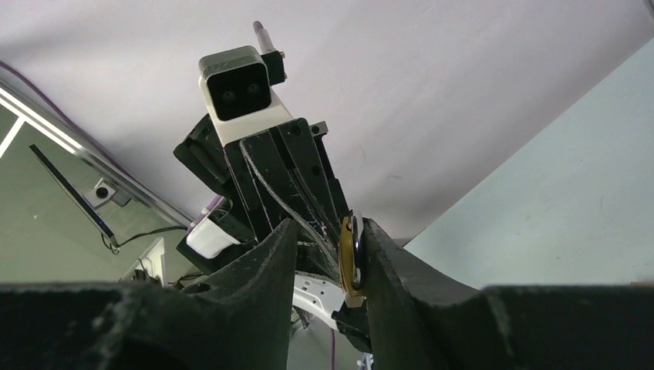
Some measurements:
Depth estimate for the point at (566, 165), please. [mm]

564 mm

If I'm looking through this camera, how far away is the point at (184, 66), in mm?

665 mm

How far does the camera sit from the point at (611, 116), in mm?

564 mm

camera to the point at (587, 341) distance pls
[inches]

1.2 in

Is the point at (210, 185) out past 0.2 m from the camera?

yes

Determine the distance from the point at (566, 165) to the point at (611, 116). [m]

0.114 m

